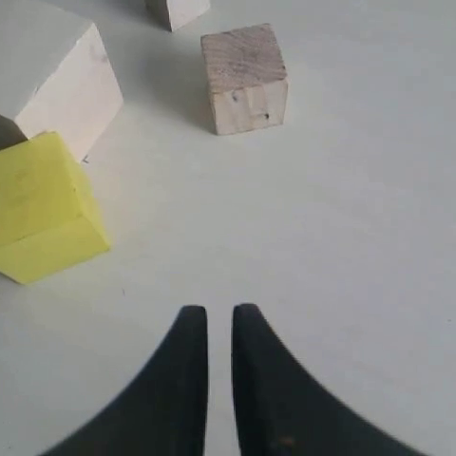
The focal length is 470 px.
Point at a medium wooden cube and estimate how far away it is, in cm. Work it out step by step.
Location: (244, 76)
Endpoints: (238, 29), (255, 129)
Span in the image = √((255 − 238)² + (129 − 29)²) = 101 px
Physical span ≈ 6.8 cm
Depth = focal length × physical span ÷ span in the image = 470 × 6.8 ÷ 101 = 31.6 cm
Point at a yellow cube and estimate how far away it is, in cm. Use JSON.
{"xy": [30, 204], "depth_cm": 25.7}
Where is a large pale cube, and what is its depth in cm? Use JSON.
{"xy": [26, 71], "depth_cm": 27.0}
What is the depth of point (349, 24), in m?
0.381
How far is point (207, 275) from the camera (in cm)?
29.9
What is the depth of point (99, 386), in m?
0.276
